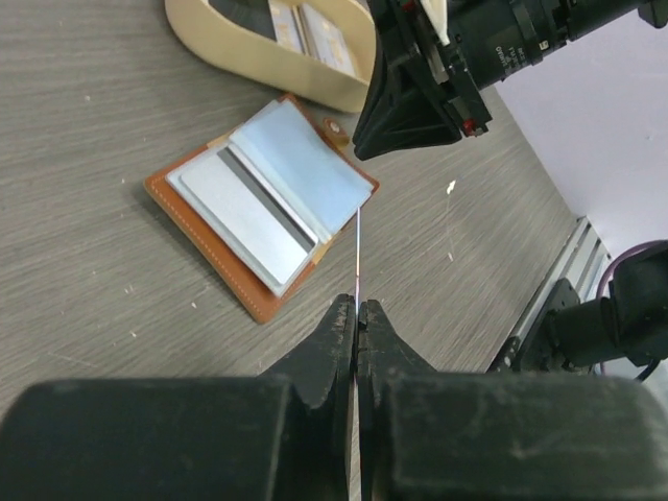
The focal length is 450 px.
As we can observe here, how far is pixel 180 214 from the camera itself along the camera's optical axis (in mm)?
248

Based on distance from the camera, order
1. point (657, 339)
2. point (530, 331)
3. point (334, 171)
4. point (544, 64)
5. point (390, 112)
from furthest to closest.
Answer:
point (544, 64) > point (530, 331) > point (657, 339) > point (334, 171) > point (390, 112)

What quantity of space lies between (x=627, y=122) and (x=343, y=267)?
0.524 m

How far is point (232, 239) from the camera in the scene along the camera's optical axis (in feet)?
0.857

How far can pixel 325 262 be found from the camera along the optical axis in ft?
1.046

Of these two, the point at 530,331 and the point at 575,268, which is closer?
the point at 530,331

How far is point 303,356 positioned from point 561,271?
552mm

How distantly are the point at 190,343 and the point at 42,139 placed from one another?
0.417ft

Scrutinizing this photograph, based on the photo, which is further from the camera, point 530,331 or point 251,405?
point 530,331

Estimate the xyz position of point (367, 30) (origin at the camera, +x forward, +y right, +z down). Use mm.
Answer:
(416, 32, -203)

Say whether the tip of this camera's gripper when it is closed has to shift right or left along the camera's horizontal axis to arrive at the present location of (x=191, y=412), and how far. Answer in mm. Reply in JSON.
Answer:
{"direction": "left", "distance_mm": 17}

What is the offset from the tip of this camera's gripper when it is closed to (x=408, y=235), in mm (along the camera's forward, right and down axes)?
(241, 58, -32)

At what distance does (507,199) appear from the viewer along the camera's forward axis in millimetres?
542

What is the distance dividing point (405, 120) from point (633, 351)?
0.293 meters

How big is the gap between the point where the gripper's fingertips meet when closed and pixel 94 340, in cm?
13.5

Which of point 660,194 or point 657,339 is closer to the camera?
point 657,339

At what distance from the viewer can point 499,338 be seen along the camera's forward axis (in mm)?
414

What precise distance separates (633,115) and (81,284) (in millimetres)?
682

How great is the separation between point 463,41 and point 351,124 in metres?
0.168

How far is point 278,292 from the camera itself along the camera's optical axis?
0.877ft

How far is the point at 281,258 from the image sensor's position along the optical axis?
28.0 cm

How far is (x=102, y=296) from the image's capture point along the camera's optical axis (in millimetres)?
222

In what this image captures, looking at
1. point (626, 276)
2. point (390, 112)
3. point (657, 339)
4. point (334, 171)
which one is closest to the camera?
point (390, 112)

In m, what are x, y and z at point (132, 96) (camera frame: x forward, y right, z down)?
(0.277, -0.121, -0.092)

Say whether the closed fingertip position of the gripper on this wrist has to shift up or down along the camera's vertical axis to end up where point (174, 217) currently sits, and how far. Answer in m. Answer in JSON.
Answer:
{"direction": "up", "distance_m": 0.036}

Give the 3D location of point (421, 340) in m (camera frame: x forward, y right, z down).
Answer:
(0.347, 0.068, 0.070)

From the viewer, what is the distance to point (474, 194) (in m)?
0.493
